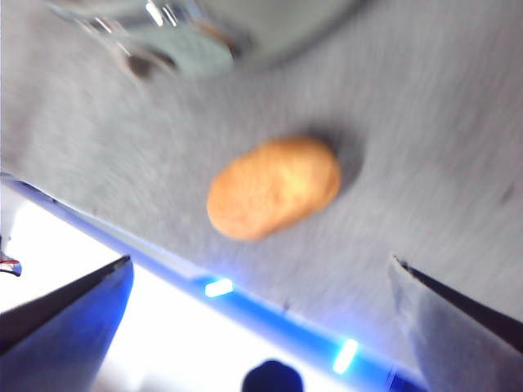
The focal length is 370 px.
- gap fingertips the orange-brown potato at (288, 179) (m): 0.110
